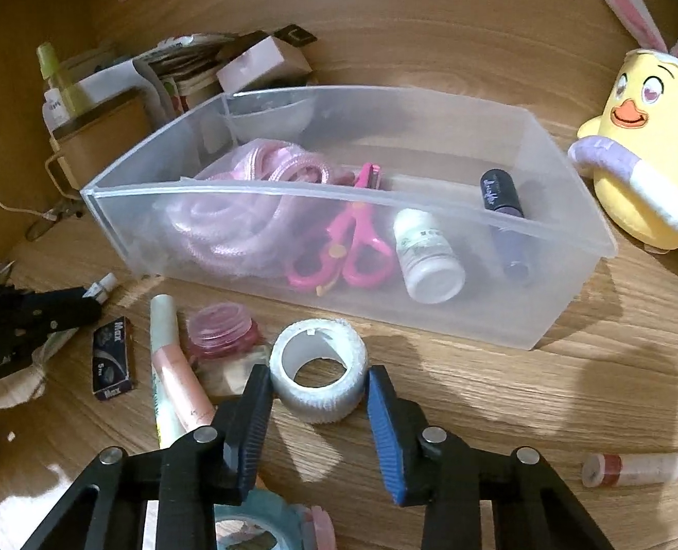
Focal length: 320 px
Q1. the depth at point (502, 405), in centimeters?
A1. 12.0 cm

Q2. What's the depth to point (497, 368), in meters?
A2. 0.132 m

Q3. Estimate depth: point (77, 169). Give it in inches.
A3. 7.9 in

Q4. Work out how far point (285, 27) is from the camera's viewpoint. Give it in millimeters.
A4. 237 mm

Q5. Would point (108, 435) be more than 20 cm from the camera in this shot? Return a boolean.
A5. false

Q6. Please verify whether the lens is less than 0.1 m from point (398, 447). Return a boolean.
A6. true

